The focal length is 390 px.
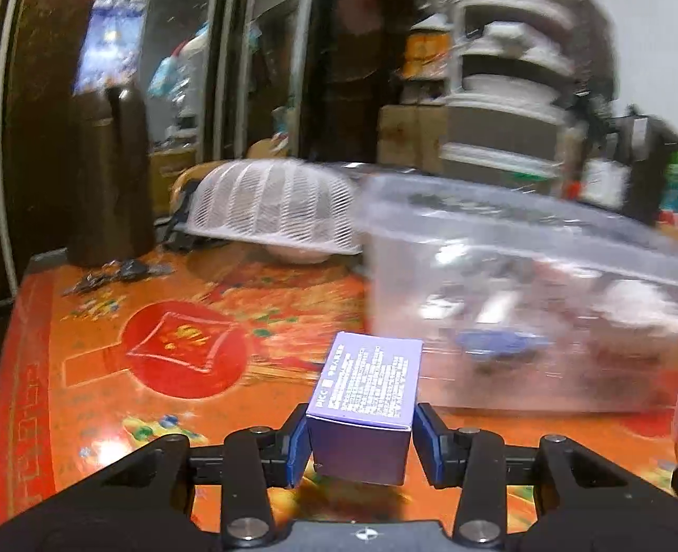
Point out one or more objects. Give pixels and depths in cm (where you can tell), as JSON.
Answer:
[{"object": "purple box", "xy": [365, 396], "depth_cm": 13.8}, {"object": "clear plastic basket", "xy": [535, 265]}, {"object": "dark thermos", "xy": [111, 176], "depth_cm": 46.1}, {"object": "white mesh food cover", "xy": [271, 207]}]

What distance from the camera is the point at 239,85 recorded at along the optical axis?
104.2 centimetres

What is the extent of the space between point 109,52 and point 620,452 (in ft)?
3.673

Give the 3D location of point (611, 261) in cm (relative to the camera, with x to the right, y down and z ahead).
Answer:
(14.6, -1.2, 17.4)

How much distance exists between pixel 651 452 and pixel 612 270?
147mm

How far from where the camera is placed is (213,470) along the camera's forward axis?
9.2cm

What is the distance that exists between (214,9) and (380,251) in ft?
3.625

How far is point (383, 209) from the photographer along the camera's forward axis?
0.192 metres

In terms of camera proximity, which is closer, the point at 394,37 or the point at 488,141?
the point at 488,141

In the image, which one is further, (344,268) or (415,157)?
(415,157)

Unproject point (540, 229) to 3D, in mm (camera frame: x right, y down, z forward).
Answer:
(99, -25, 175)

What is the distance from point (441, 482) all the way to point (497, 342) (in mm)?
139

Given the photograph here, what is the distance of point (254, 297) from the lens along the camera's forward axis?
1.314ft

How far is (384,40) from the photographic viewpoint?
1.302 metres

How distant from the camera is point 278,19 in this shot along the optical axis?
2.142 meters

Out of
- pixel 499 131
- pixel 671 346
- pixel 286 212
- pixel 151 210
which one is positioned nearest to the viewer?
pixel 671 346

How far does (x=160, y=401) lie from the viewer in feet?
0.775

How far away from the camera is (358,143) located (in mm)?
1388
